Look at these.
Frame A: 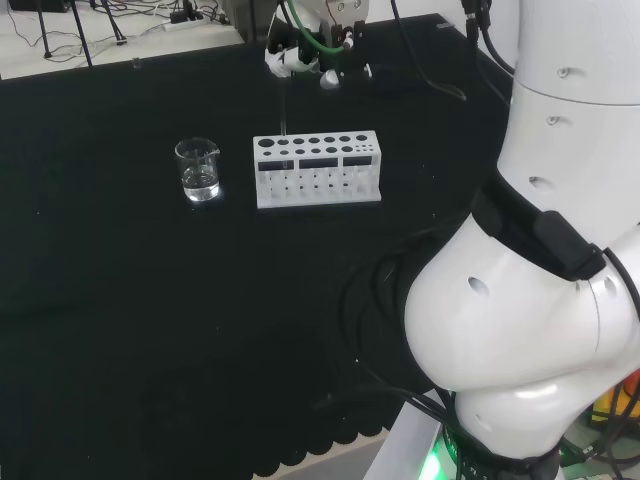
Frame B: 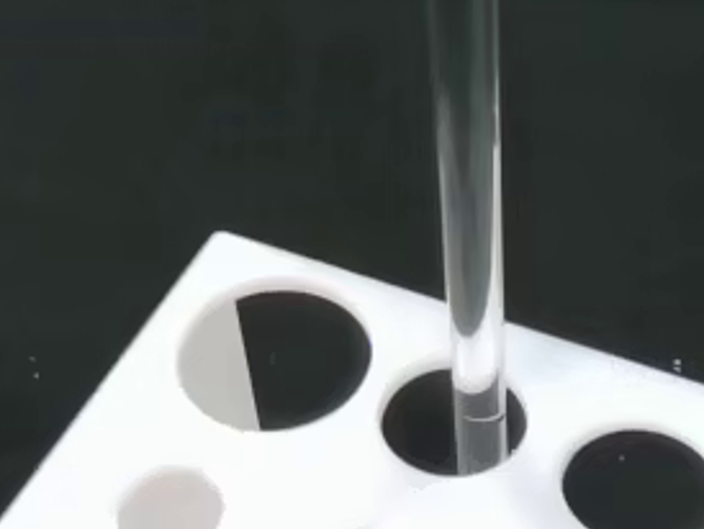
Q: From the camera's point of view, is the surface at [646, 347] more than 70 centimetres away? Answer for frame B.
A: Nope
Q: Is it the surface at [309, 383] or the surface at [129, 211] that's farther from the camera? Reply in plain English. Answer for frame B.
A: Seen from the camera, of the surface at [309, 383] and the surface at [129, 211] the further one is the surface at [129, 211].
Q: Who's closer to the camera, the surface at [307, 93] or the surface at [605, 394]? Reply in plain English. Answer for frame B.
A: Between the surface at [605, 394] and the surface at [307, 93], the nearer to the camera turns out to be the surface at [605, 394].
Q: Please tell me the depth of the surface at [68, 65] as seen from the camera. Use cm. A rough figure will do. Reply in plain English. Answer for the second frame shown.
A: The z-distance from the camera to the surface at [68, 65] is 44 centimetres.
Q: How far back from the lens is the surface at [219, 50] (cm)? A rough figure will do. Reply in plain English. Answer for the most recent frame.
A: The estimated depth of the surface at [219, 50] from the camera is 44 centimetres.
